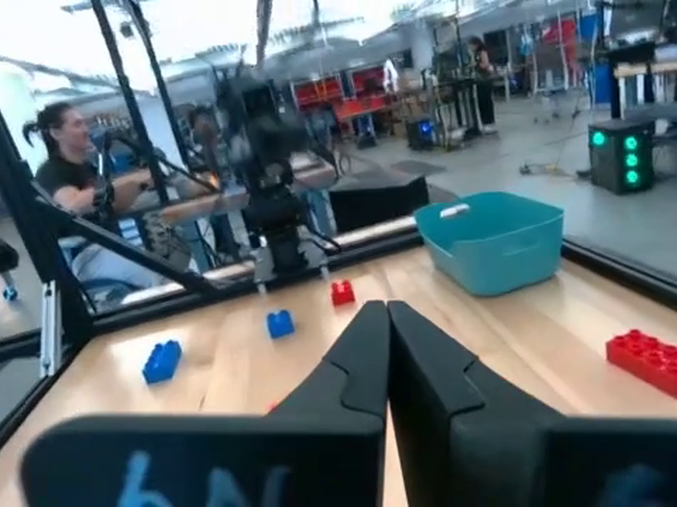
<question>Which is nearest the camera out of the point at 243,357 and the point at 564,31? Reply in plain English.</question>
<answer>It looks like the point at 243,357 is nearer.</answer>
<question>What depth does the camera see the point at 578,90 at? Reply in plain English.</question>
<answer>Looks like 4.35 meters.</answer>
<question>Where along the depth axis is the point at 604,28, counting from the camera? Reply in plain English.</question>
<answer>The depth is 3.61 meters.</answer>
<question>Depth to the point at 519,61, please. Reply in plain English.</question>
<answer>About 4.52 meters from the camera.</answer>
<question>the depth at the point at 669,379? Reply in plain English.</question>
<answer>Estimated at 0.34 meters.</answer>
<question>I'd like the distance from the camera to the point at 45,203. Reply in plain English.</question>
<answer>Somewhere near 0.69 meters.</answer>
